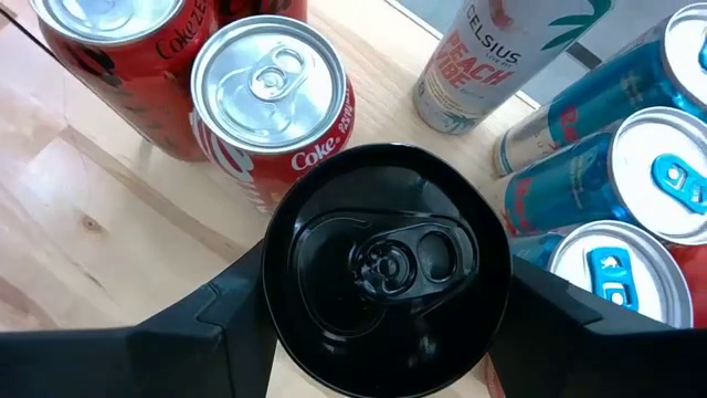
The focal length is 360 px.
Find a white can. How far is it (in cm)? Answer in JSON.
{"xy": [509, 34], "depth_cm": 16.3}
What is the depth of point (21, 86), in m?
0.282
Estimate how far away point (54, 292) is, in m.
0.254
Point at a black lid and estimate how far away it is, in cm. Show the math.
Pixel: (387, 258)
Opposite edges: (263, 270), (509, 270)
Size in the image = 509 - 263 = 246 px
Physical size ≈ 5.6 cm
Depth = focal length * physical size / size in the image = 360 * 5.6 / 246 = 8.2 cm
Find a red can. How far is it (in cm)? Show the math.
Pixel: (271, 84)
Opposite edges: (207, 154), (330, 45)
Size in the image = sqrt((330 - 207)^2 + (154 - 45)^2) = 164 px
Physical size ≈ 6.1 cm
Depth = focal length * physical size / size in the image = 360 * 6.1 / 164 = 13.4 cm
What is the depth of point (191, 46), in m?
0.140
